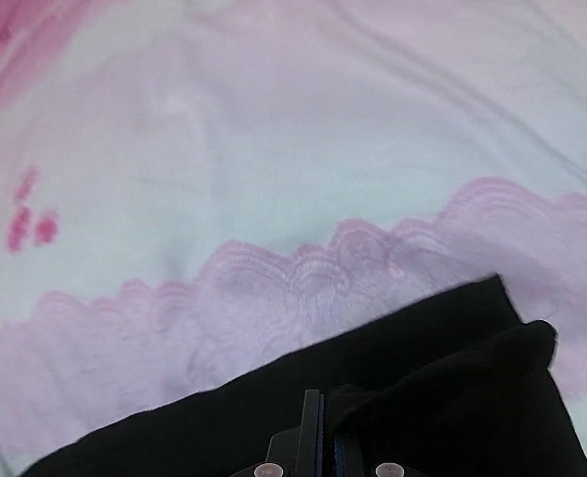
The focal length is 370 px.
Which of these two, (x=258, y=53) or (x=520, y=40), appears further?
(x=258, y=53)

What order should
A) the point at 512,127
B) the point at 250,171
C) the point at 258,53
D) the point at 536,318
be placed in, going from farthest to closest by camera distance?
the point at 258,53 > the point at 250,171 > the point at 512,127 > the point at 536,318

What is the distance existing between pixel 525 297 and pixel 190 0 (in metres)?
0.40

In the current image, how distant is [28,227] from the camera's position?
266 millimetres

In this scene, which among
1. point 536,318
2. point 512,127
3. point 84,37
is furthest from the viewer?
point 84,37

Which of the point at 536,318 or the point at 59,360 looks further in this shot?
the point at 59,360

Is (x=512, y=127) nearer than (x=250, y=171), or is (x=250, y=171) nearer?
(x=512, y=127)

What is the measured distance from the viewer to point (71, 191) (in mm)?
260

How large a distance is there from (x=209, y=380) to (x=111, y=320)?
0.267 ft

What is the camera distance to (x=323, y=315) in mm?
184

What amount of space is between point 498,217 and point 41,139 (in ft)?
1.33

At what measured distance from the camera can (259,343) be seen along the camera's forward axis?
0.19 metres

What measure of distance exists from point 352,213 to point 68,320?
0.674 feet

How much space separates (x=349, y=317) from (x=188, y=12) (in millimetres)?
330

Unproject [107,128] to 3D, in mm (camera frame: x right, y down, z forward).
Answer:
(-156, -98, 274)

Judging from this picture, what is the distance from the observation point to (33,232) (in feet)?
0.85

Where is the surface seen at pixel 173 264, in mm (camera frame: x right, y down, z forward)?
(-74, 14, 218)

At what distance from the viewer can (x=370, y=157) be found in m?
0.20

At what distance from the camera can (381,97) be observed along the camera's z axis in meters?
0.20

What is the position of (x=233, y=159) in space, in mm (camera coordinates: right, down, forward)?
(-38, -50, 226)

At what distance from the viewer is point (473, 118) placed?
0.601ft

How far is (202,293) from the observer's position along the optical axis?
20.9cm

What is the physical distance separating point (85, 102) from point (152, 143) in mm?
134
